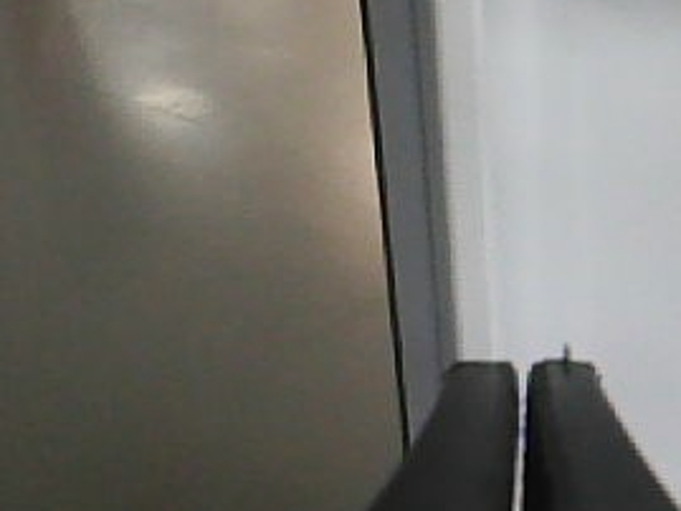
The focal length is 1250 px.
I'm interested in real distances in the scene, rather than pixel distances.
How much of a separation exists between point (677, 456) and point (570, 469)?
0.45 metres

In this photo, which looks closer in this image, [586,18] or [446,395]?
[446,395]

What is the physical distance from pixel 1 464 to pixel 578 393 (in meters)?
1.86

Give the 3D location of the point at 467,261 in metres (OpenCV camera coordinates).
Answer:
(0.043, 0.003, 0.431)

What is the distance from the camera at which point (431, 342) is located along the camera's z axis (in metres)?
0.48

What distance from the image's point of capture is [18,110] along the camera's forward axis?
296.8cm

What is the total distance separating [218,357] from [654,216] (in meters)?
1.59

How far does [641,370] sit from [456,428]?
411mm

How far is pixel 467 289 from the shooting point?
438 mm

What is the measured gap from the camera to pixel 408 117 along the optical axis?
0.44 meters

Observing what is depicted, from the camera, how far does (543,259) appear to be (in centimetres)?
46.0

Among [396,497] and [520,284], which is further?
[520,284]

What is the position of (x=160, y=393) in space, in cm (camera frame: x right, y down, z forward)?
(-26.0, 20.2, 196.1)

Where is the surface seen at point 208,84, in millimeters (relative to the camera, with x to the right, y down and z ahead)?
(-299, -393, 2946)

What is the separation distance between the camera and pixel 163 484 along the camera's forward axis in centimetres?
178.4

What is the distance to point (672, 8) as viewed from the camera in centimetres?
41.8

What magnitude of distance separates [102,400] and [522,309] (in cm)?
157.9

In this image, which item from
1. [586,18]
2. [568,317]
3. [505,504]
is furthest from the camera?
[568,317]

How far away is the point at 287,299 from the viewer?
2122mm

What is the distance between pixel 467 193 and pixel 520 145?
2.8 centimetres

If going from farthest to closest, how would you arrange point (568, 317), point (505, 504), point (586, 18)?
1. point (568, 317)
2. point (586, 18)
3. point (505, 504)

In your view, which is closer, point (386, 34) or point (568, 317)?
point (386, 34)

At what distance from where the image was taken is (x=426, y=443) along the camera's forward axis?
3.94 inches
